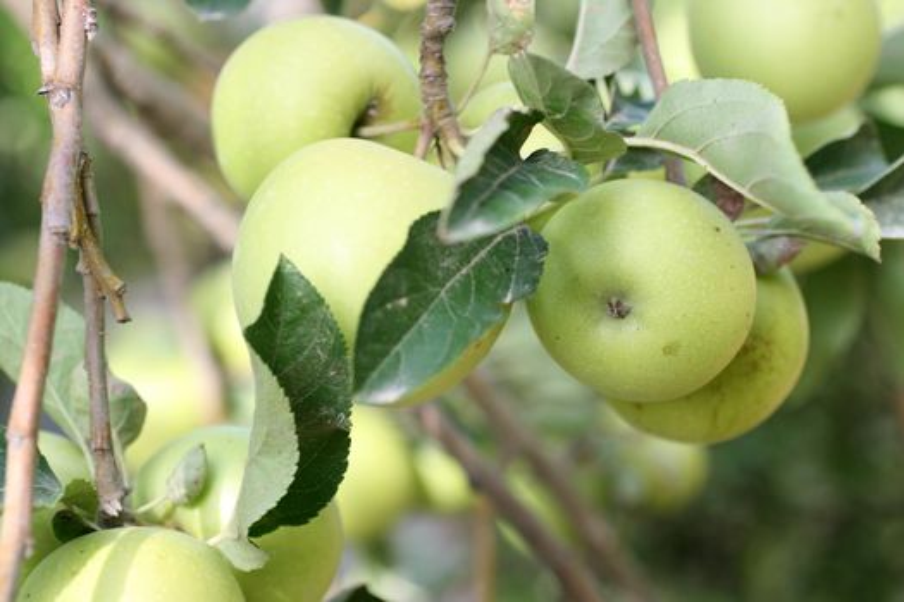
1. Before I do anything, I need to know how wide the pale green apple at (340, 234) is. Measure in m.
approx. 0.073 m
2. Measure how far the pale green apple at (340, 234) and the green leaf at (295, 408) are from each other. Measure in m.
approx. 0.052 m
